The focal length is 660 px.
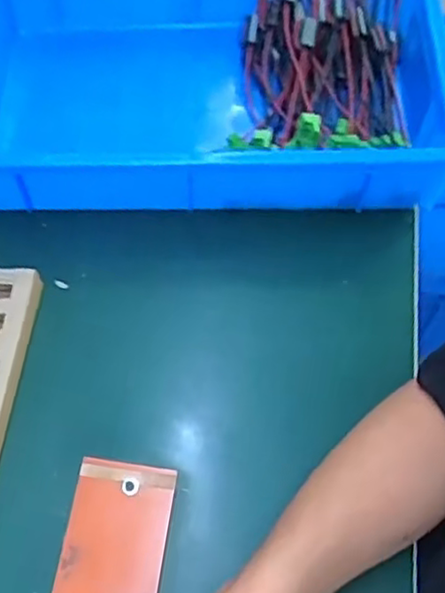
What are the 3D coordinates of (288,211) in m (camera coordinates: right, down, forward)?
(0.055, -0.072, 0.624)

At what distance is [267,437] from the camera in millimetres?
512

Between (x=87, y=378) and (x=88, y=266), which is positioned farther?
(x=88, y=266)

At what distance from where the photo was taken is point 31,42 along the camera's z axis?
686 mm

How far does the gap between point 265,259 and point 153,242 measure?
3.97 inches

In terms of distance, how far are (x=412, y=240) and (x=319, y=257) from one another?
0.084 metres

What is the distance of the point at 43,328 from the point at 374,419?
0.270 meters

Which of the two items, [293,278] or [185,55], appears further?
[185,55]

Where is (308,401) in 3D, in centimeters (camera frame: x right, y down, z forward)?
(6.7, 8.5, 53.8)

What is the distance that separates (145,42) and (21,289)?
0.326m

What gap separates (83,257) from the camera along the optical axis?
0.589 metres

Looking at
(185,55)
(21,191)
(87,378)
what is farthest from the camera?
(185,55)

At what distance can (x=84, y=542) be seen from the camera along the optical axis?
1.451 ft

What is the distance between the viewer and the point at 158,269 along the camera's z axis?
0.597 metres

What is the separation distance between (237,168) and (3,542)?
34.3cm

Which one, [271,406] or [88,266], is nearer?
[271,406]

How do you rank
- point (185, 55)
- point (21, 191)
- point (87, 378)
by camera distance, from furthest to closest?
point (185, 55)
point (21, 191)
point (87, 378)

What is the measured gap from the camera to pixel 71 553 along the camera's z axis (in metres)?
0.437

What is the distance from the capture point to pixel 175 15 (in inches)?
28.81

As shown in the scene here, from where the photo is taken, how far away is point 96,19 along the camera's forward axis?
71.8cm

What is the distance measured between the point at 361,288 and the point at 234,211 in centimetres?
13.0

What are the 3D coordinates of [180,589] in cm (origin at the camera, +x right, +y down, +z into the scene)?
(-2.8, 20.3, 43.7)

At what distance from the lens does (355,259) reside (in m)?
0.615
